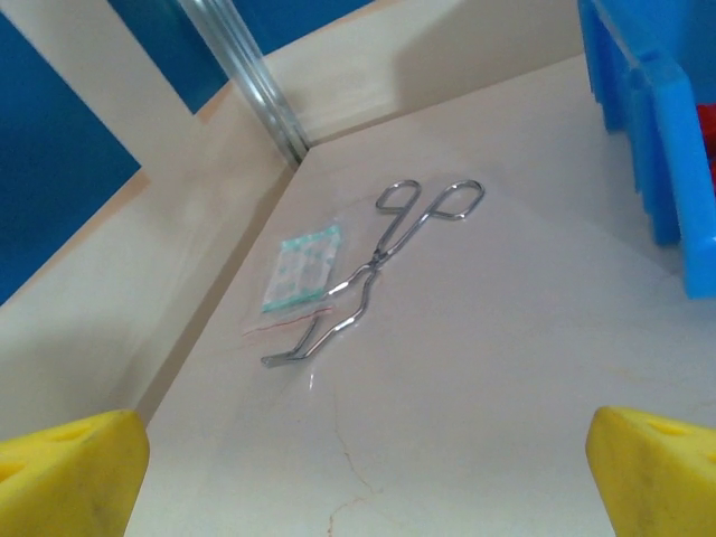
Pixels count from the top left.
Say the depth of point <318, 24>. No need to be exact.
Looks like 54 centimetres.
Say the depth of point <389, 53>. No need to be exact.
Looks like 55 centimetres.
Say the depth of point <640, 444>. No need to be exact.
Looks like 8 centimetres.
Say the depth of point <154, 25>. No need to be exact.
Looks like 48 centimetres.
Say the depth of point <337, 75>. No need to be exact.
Looks like 58 centimetres.
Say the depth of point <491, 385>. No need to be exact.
Looks like 24 centimetres.
